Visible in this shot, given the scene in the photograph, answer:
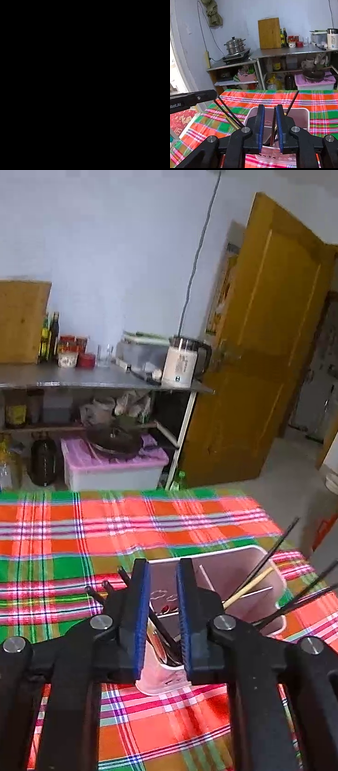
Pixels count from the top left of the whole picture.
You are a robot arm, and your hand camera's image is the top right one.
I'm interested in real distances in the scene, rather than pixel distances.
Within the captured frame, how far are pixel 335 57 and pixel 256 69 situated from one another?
1096 mm

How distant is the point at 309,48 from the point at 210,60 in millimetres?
1373

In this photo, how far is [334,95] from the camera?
1.422 ft

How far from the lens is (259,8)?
4.486ft

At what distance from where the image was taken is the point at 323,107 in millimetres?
386

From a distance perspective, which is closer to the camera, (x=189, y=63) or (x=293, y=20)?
(x=189, y=63)

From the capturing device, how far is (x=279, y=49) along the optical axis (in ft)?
4.60

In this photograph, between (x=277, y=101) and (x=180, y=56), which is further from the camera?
(x=180, y=56)

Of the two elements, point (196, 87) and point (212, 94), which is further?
point (196, 87)

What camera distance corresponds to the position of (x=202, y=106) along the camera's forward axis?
146.5 cm

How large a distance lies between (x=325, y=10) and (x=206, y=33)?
1.77 m

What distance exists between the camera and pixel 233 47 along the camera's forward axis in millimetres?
1411

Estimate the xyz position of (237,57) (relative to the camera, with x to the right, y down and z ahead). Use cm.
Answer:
(-21.3, -32.7, 133.8)

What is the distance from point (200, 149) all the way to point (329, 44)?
1.36m

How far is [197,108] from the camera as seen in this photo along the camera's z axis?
4.899 feet

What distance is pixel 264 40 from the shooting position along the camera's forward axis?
1.54m

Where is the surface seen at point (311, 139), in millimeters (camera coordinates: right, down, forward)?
(40, 41, 66)
